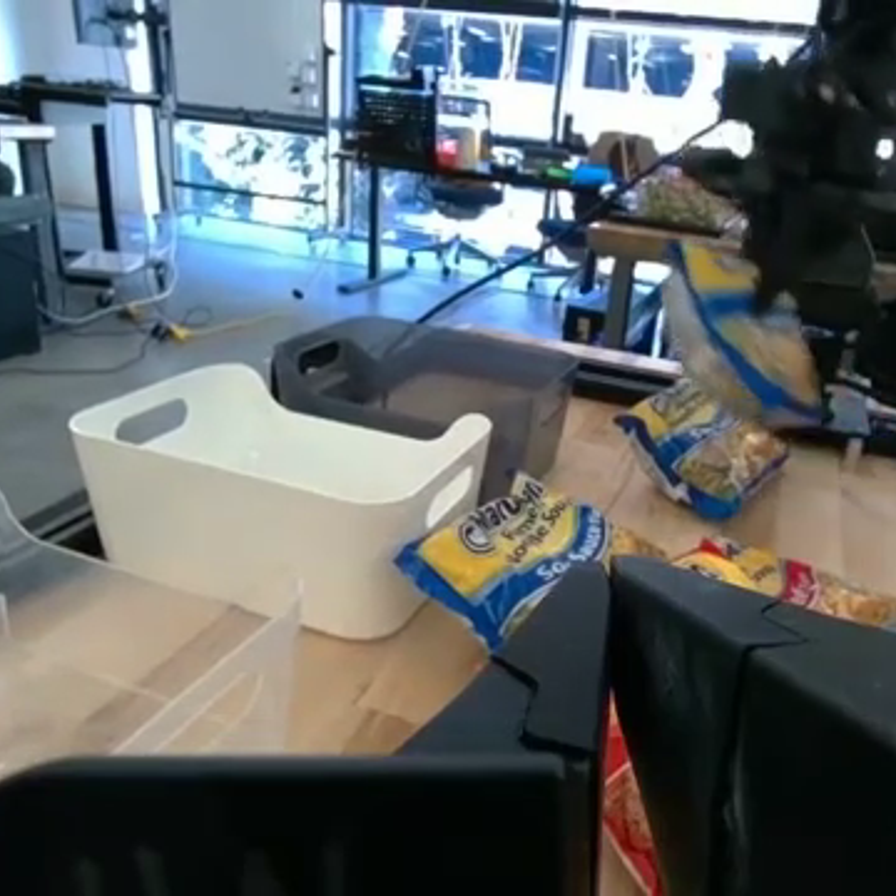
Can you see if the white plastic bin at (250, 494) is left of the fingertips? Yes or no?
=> Yes
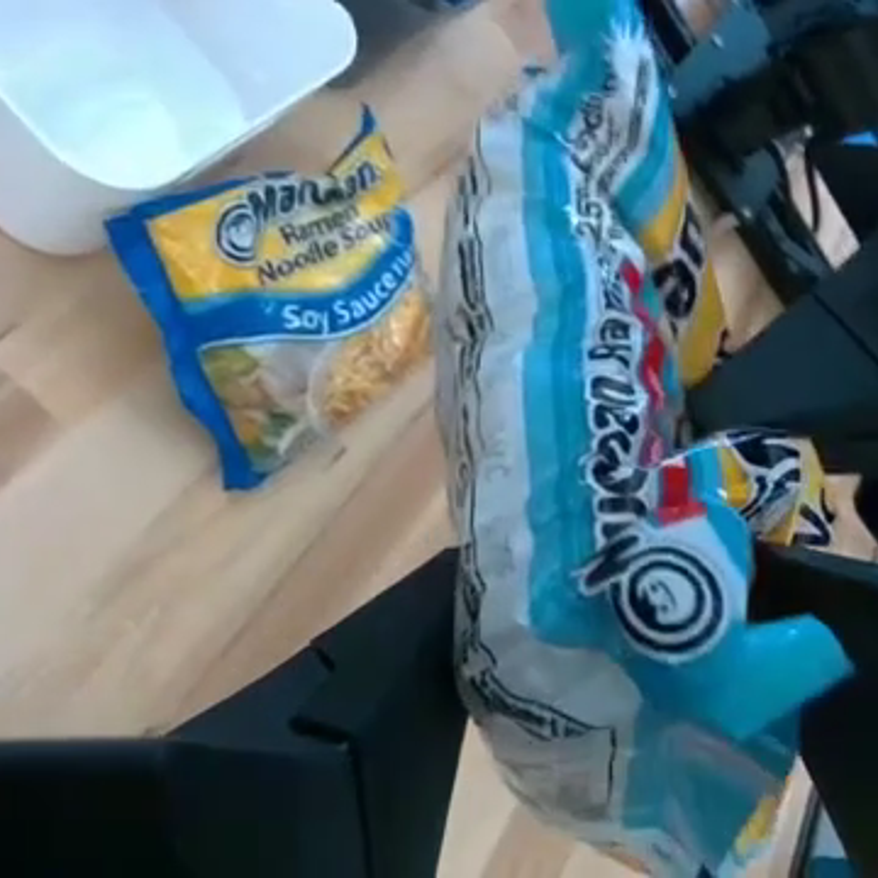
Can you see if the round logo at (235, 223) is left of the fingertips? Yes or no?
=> Yes
